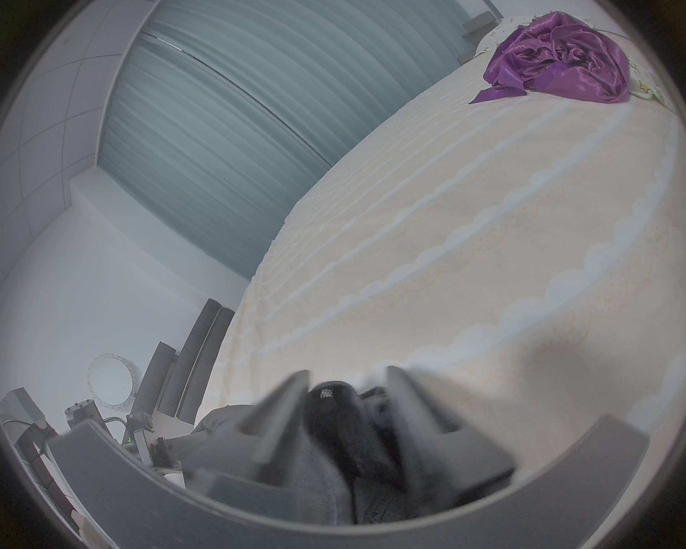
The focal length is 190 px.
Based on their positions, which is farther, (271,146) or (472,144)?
(271,146)

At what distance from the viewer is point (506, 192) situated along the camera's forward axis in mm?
111

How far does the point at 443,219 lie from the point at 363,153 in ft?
1.925

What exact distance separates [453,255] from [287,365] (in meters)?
0.197

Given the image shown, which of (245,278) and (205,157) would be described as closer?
(205,157)

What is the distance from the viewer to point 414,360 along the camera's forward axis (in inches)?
4.06

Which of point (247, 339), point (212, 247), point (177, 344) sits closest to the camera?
point (247, 339)

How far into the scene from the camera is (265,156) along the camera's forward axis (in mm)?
1280

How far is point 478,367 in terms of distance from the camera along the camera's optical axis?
75 millimetres

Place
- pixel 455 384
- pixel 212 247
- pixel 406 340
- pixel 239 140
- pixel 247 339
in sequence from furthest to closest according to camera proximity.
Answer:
pixel 212 247 → pixel 239 140 → pixel 247 339 → pixel 406 340 → pixel 455 384

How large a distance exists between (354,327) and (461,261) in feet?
0.326

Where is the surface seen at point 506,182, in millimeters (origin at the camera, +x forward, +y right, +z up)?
(115, 136, 76)

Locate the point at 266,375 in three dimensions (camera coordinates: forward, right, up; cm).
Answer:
(21.5, -10.0, -13.1)

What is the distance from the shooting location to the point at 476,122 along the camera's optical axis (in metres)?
0.194

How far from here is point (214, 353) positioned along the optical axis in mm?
1496

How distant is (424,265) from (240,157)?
172.5 centimetres

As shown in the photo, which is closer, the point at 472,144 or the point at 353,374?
the point at 353,374

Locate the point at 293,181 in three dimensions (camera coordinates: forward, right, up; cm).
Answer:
(143.3, -40.7, 76.9)

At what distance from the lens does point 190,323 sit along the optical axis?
1576mm

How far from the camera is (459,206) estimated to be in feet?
0.469

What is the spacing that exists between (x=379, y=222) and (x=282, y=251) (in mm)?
420

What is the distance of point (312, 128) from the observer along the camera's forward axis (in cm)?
115.0

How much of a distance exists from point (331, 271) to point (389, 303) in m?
0.118
